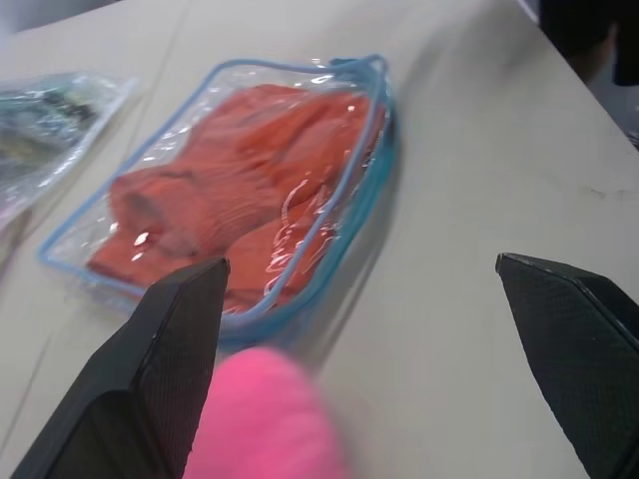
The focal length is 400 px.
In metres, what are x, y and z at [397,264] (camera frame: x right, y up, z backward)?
(0.046, -0.014, -0.229)

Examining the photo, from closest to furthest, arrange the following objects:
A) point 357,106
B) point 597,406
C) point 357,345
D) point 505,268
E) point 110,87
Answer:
point 597,406 → point 505,268 → point 357,345 → point 357,106 → point 110,87

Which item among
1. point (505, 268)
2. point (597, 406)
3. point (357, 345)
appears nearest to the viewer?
point (597, 406)

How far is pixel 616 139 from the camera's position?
0.249 m

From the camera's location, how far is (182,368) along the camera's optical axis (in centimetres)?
7.0

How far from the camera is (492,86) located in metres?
0.312

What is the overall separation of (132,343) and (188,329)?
1.3cm

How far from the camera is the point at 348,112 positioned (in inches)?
11.50

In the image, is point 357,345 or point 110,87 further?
point 110,87

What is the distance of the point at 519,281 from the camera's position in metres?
0.093

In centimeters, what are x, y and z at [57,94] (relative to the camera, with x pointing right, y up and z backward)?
(-28.3, 15.9, -41.9)

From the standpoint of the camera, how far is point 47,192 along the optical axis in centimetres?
38.6

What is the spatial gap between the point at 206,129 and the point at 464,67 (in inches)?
9.00

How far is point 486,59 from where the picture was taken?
337 mm

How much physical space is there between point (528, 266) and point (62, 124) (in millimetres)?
478

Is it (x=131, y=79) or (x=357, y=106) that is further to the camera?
(x=131, y=79)

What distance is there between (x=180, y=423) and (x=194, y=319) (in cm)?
1.9

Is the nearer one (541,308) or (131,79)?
(541,308)

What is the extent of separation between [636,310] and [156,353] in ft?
0.261

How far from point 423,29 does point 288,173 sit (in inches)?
9.52

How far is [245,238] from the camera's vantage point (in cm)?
23.7

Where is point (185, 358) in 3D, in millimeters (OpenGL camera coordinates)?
(-25, -22, -72)

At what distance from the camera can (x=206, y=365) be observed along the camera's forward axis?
3.25 inches
